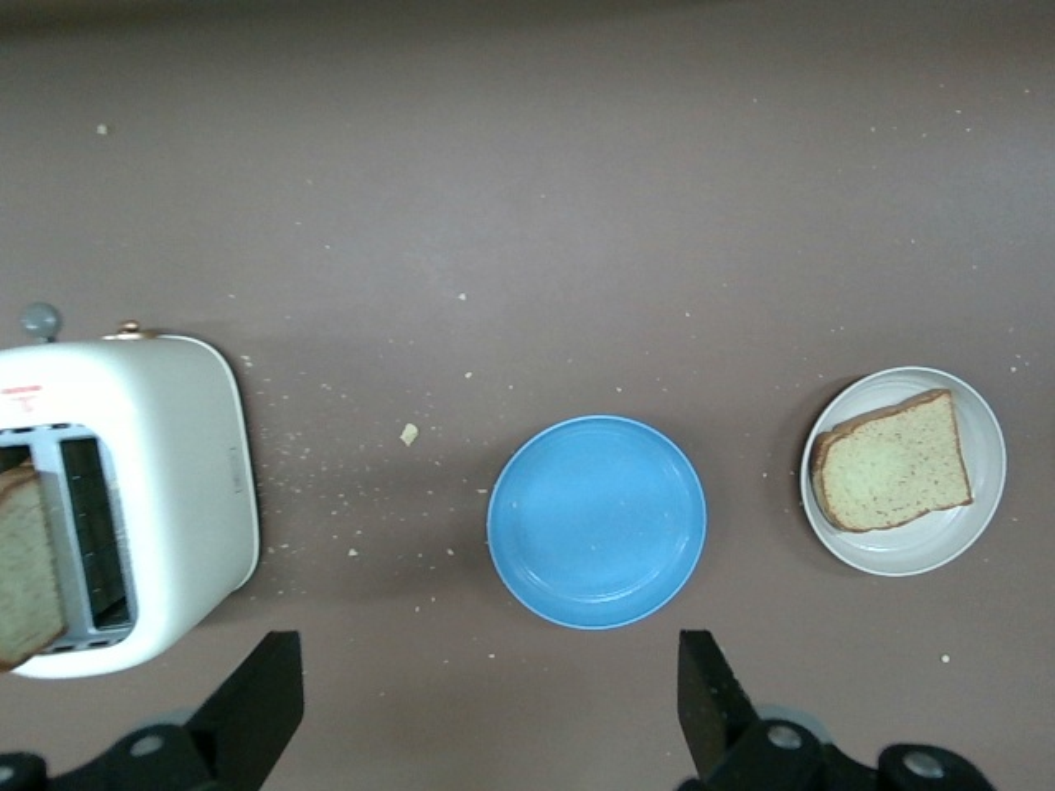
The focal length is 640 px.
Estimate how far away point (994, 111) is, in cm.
57.8
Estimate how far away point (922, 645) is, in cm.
63.2
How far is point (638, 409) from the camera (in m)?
0.587
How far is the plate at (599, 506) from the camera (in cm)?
58.4
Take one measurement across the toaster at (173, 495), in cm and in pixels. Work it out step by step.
Real size ≈ 15.6 cm
Edge pixels: (43, 504), (253, 490)
Apparent size = √((253 - 43)² + (504 - 490)²) = 210 px
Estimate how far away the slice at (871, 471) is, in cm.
60.2
